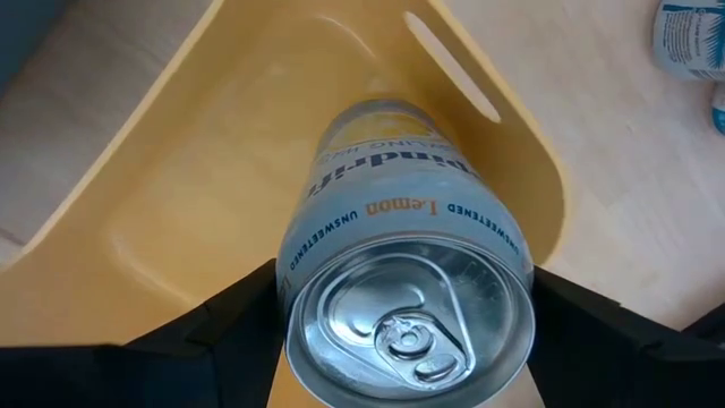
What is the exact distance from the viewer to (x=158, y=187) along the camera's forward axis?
184 millimetres

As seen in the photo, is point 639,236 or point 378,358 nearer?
point 378,358

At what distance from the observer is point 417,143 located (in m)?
0.100

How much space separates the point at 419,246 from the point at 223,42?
11.1 cm

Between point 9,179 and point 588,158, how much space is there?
0.303m

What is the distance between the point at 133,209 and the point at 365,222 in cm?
16.4

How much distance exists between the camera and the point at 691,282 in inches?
9.84

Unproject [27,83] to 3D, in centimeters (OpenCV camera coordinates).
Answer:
(-15.0, -5.5, 16.3)

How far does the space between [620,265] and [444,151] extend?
20.8 centimetres

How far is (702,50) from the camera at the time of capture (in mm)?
156

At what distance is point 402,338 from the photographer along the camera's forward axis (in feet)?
0.259

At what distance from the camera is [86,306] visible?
6.76 inches

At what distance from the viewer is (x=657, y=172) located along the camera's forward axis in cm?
21.2

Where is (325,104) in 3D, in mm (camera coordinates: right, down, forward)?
(-18, -49, 176)

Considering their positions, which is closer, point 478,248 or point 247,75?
point 478,248

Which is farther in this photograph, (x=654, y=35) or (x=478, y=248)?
(x=654, y=35)

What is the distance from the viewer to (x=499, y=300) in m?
0.079
